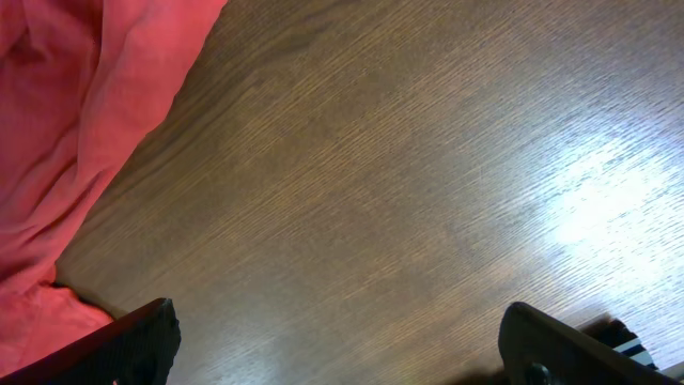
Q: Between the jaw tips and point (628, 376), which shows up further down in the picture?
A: point (628, 376)
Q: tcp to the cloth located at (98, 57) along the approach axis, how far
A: 0.21 m
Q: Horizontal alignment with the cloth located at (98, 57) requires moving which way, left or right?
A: left
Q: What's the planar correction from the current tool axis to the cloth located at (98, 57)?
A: left by 0.19 m; up by 0.06 m
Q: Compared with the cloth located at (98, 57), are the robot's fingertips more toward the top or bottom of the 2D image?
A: bottom
